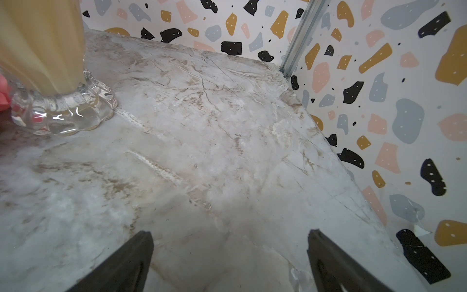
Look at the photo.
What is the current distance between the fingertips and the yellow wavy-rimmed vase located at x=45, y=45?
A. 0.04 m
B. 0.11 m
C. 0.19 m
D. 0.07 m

C. 0.19 m

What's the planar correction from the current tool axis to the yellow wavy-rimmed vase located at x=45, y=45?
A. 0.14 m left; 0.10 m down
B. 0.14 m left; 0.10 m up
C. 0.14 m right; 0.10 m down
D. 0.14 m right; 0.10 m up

B. 0.14 m left; 0.10 m up

